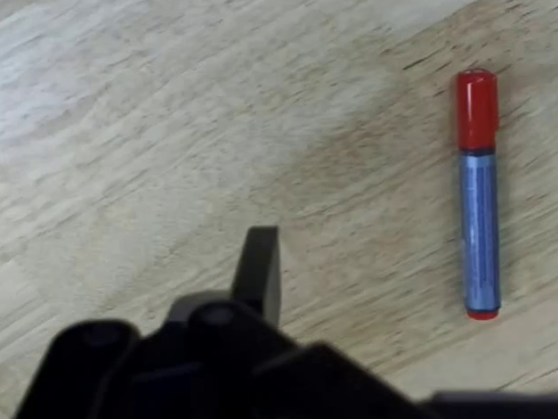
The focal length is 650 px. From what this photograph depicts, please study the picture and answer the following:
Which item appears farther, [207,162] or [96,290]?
[96,290]

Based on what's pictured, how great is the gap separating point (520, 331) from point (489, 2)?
7.00 inches

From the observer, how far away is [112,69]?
12.76 inches

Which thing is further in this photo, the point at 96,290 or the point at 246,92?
the point at 96,290

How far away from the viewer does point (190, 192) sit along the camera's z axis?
13.49 inches

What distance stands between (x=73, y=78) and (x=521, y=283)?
0.254 meters

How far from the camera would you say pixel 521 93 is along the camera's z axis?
0.308 metres

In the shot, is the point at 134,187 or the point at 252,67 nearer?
the point at 252,67

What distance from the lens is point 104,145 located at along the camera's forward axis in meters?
0.338

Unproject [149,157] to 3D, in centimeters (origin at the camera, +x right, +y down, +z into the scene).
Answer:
(-6.5, -2.7, 33.8)

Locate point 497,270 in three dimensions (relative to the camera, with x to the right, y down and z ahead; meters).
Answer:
(0.112, 0.031, 0.327)

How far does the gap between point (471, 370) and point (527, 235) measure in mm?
86

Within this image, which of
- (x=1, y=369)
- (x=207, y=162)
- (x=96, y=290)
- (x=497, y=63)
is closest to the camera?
(x=497, y=63)

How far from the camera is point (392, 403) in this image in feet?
0.287

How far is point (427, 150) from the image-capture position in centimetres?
32.3

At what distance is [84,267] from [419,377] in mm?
195

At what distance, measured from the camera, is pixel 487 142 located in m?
0.301

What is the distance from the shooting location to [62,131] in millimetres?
338

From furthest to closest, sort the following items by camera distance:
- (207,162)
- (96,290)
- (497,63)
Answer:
(96,290)
(207,162)
(497,63)

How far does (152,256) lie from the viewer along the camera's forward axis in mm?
358

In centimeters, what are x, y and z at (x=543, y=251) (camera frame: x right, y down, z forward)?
(14.0, 2.2, 33.6)

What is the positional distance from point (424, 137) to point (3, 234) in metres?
0.227

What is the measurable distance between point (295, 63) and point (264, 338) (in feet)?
0.733
